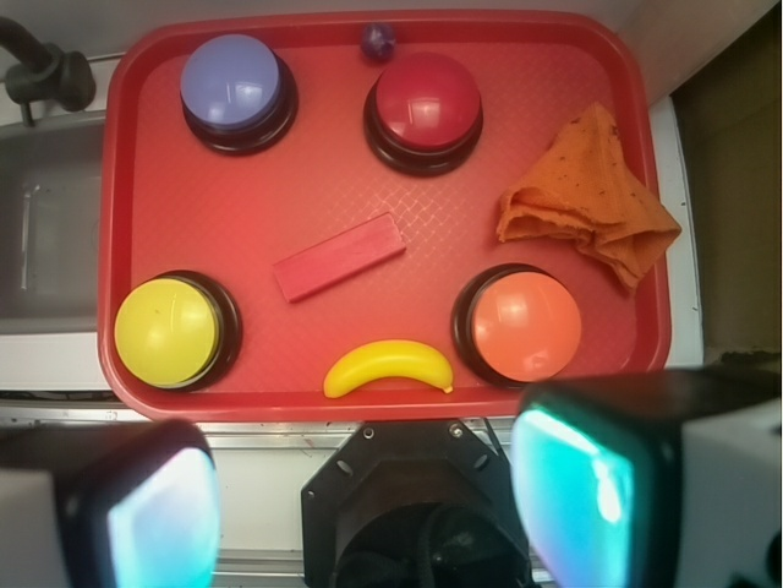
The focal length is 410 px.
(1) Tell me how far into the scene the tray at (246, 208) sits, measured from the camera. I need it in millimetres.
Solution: 293 mm.
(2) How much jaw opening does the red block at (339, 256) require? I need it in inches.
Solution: 1.1 in.
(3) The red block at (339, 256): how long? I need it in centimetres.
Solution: 9.0 cm.
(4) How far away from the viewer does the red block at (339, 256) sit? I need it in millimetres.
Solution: 281 mm.
